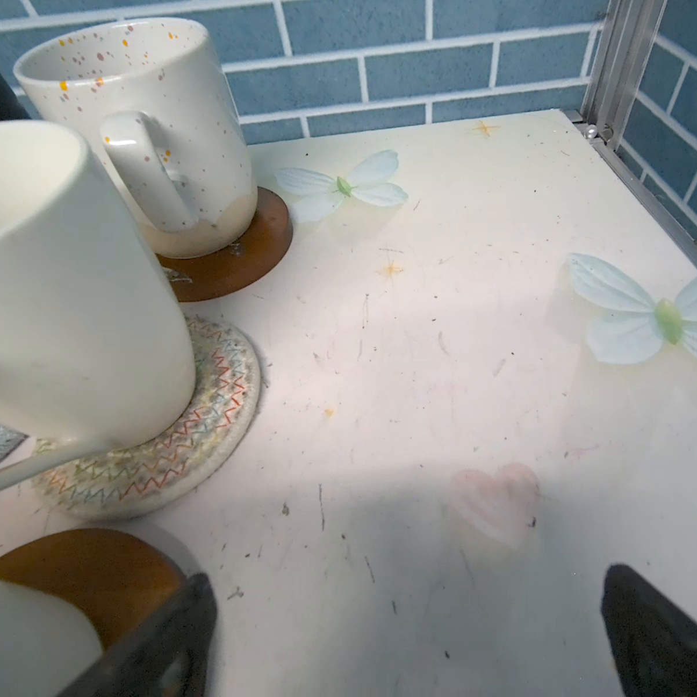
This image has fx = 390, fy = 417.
<question>What side-to-side motion aligns the claw with the whitish woven coaster at pixel (198, 434) (cm)?</question>
<answer>9.2 cm to the left</answer>
<question>does the gripper need to shift left to line up with the brown disc at pixel (259, 253)</question>
<answer>Yes</answer>
<question>In the wrist camera, up or down from the end effector centerline, how far is the brown disc at pixel (259, 253) (cm)?</question>
<answer>3.3 cm up</answer>
